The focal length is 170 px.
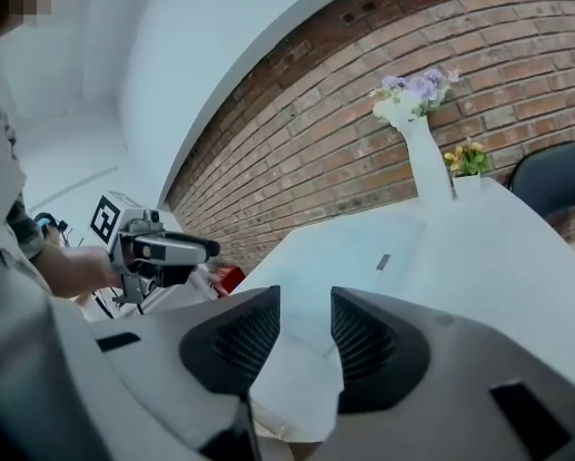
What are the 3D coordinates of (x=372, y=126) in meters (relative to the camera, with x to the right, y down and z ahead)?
(0.260, -0.320, 0.421)

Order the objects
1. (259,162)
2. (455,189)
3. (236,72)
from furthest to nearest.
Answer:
(259,162) > (236,72) > (455,189)

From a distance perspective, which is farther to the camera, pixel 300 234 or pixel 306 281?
pixel 300 234

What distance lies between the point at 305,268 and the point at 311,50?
71.5 cm

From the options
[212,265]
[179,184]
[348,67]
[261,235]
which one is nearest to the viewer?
[348,67]

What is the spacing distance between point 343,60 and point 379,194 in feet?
1.532

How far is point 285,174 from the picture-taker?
27.83 inches

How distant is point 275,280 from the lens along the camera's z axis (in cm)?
50.9

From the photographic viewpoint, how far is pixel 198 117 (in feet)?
2.107

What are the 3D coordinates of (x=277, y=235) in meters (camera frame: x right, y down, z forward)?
(-0.057, 0.029, 0.954)

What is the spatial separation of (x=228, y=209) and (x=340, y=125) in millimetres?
886

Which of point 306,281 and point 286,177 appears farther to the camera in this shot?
point 286,177

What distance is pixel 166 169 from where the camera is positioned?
3.577 feet

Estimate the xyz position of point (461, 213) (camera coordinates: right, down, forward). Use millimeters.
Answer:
(405, -27, 277)

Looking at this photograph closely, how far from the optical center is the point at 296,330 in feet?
0.994

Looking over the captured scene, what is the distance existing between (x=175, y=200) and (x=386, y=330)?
210.3 cm

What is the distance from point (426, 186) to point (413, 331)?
462 mm

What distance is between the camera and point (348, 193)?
589 millimetres

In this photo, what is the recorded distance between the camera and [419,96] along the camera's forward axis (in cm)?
22.1

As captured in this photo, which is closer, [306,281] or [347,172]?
[306,281]

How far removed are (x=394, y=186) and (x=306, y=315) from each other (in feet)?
1.551

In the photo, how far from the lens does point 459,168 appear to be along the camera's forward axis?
263 millimetres

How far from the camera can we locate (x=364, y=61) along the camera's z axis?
0.321 meters
